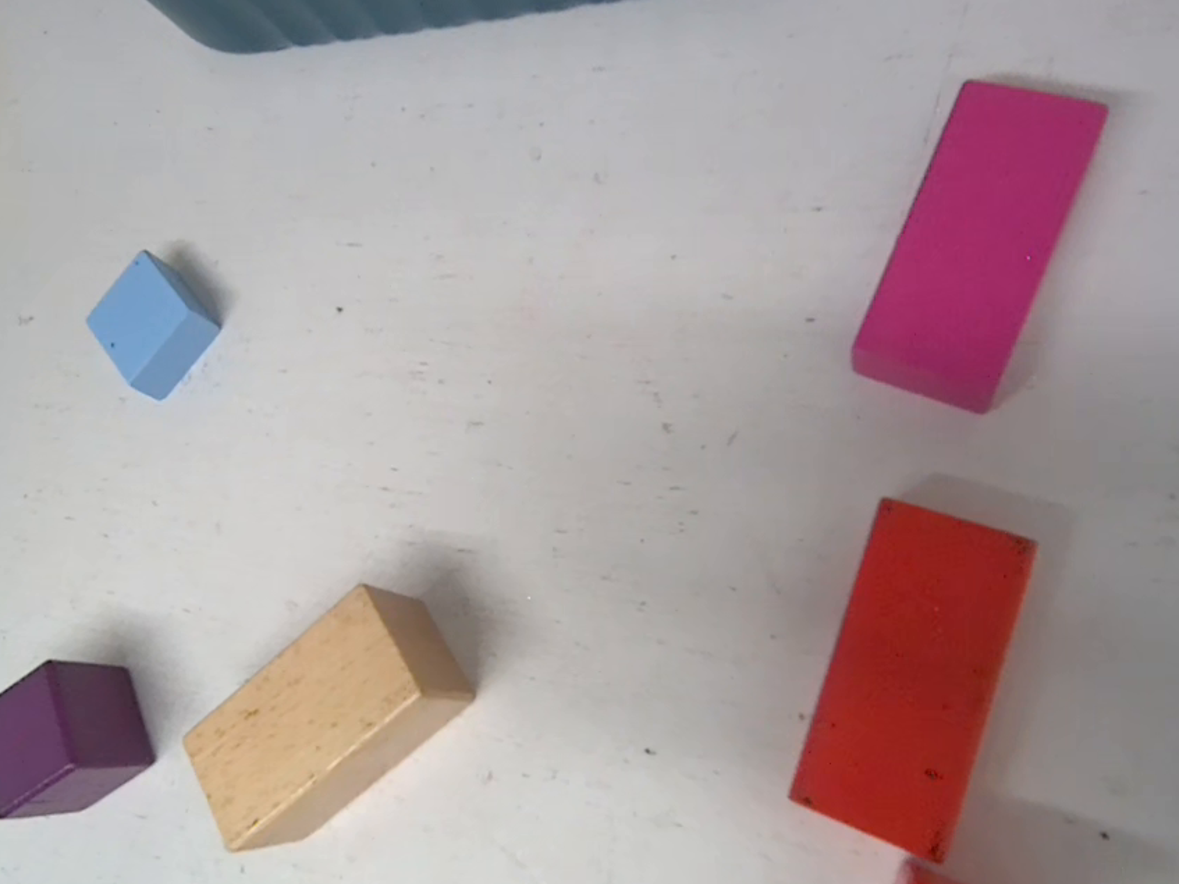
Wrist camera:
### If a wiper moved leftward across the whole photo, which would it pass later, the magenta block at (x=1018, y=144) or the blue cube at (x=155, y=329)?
the blue cube

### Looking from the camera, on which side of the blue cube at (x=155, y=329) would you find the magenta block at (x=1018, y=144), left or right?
right

